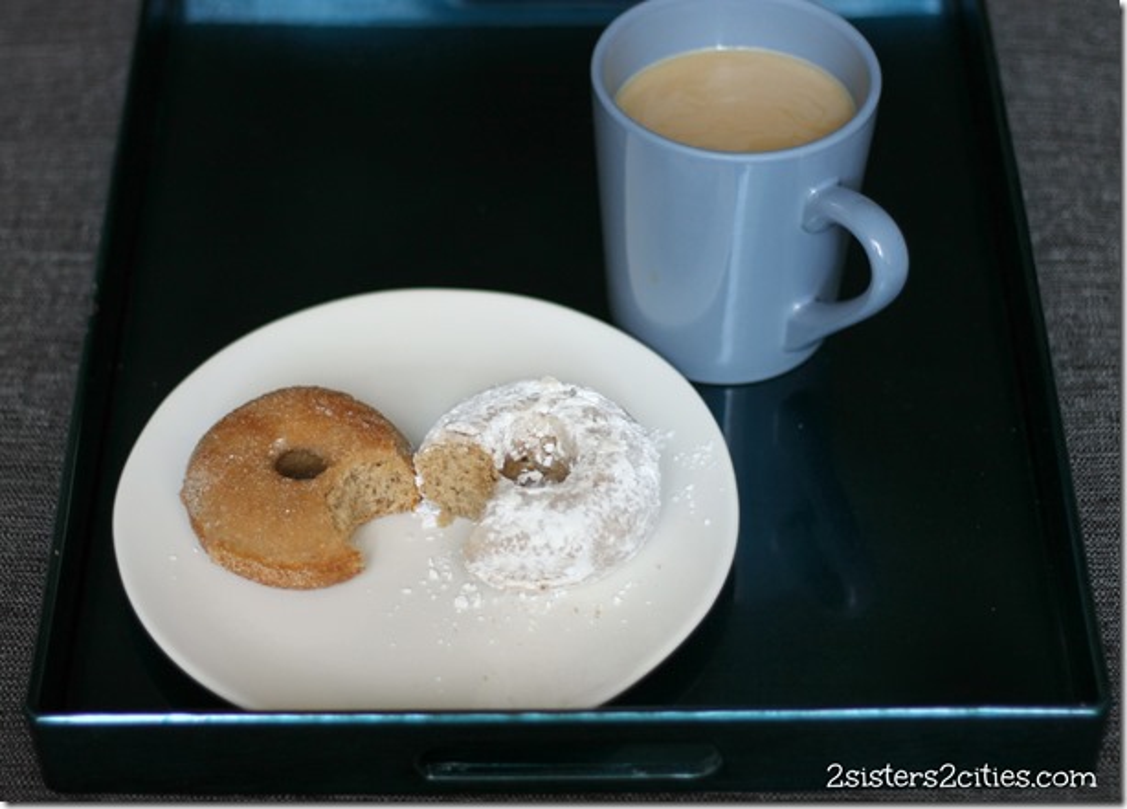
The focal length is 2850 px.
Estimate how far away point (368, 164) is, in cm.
108.2
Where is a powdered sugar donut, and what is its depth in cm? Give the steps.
Position in the image: (542, 483)
Edge pixels: (417, 454), (658, 509)
Size in the image = √((658 − 417)² + (509 − 454)²) = 247 px
Actual size ≈ 7.9 cm
Depth = focal length × actual size / size in the image = 2850 × 7.9 / 247 = 91.2 cm
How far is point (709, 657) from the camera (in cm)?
90.4
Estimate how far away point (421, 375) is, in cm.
97.7
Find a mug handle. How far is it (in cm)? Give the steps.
Position in the image: (878, 259)
Edge pixels: (806, 347), (870, 200)
Size in the image = √((870 − 806)² + (347 − 200)²) = 160 px
Actual size ≈ 5.3 cm
Depth = focal length × actual size / size in the image = 2850 × 5.3 / 160 = 94.4 cm
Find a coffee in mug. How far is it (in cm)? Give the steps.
Position in the image: (736, 99)
Edge pixels: (615, 96), (856, 105)
Size in the image = √((856 − 615)² + (105 − 96)²) = 241 px
Actual size ≈ 8.2 cm
Depth = focal length × actual size / size in the image = 2850 × 8.2 / 241 = 97.0 cm
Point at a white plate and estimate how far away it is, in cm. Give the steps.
Position in the image: (417, 560)
Edge pixels: (120, 549), (736, 499)
Size in the image = √((736 − 120)² + (549 − 499)²) = 618 px
Actual size ≈ 19.7 cm
Depth = focal length × actual size / size in the image = 2850 × 19.7 / 618 = 90.8 cm
